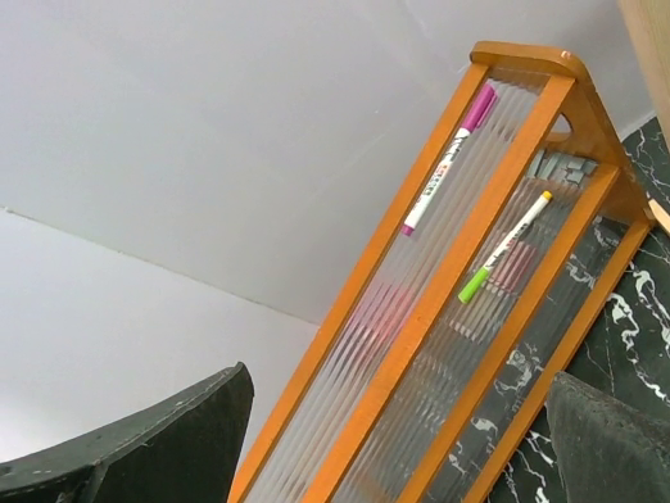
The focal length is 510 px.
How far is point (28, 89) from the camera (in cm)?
43.4
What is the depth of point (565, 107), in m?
0.419
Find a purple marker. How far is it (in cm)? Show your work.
Location: (483, 102)
Endpoints: (406, 235), (492, 87)
Apparent size = √((492 - 406)² + (235 - 87)²) = 171 px
Physical size ≈ 14.1 cm
Depth = focal length · physical size / apparent size = 510 · 14.1 / 171 = 42.1 cm
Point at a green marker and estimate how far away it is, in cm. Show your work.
Location: (515, 234)
Endpoints: (461, 300), (548, 192)
Apparent size = √((548 - 461)² + (300 - 192)²) = 139 px
Physical size ≈ 14.0 cm
Depth = focal length · physical size / apparent size = 510 · 14.0 / 139 = 51.4 cm
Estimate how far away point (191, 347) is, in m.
0.602
